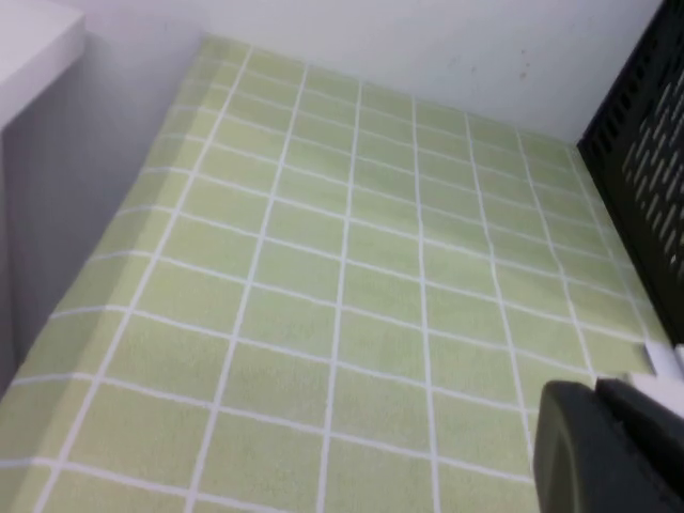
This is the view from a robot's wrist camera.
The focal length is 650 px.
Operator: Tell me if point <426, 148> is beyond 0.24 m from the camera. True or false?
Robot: True
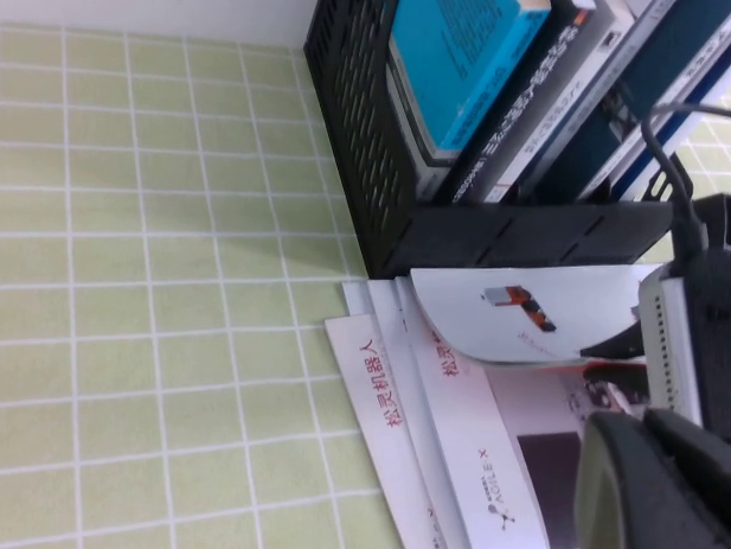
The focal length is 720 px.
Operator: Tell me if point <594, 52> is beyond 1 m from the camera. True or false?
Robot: False
